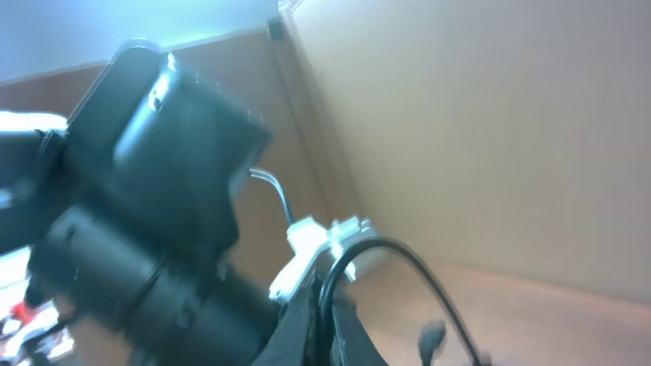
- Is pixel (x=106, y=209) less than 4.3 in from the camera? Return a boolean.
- False
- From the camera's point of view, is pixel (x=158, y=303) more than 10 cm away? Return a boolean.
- True
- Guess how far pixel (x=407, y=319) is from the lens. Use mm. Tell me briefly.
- The camera is separated from pixel (x=407, y=319) by 656 mm.
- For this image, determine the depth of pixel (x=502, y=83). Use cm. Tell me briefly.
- From the viewpoint of this photo, pixel (x=502, y=83) is 53.6 cm away.
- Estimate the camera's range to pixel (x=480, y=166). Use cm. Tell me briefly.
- The depth of pixel (x=480, y=166) is 63.1 cm.
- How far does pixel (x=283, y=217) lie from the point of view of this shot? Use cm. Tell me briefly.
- Seen from the camera, pixel (x=283, y=217) lies at a depth of 91.4 cm.
